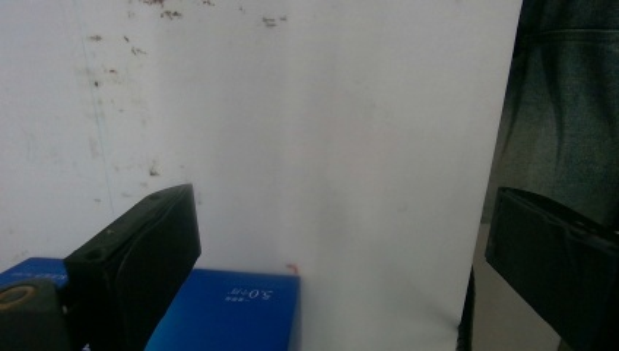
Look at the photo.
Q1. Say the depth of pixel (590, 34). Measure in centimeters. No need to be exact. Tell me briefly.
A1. Pixel (590, 34) is at a depth of 30cm.

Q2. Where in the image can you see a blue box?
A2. (227, 310)

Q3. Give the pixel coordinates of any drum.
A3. I can't spot any drum.

